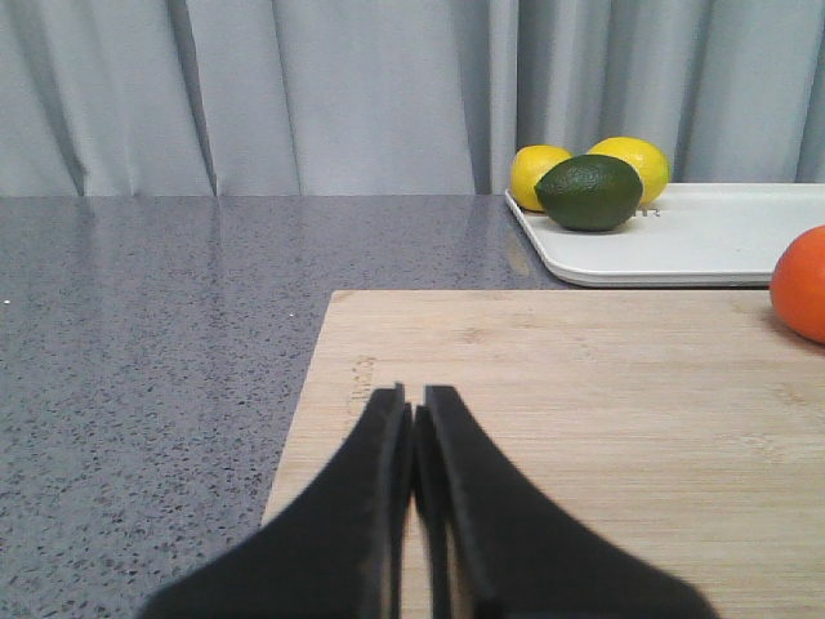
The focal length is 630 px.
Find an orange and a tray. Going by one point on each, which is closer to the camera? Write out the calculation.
Orange: at (797, 283), depth ≈ 32.1 cm
Tray: at (719, 235), depth ≈ 53.4 cm
Compare the depths: 32.1 < 53.4
Answer: orange
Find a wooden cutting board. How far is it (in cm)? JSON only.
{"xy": [663, 412], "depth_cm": 26.2}
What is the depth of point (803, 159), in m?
0.71
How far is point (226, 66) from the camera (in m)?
0.62
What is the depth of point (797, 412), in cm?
26.2
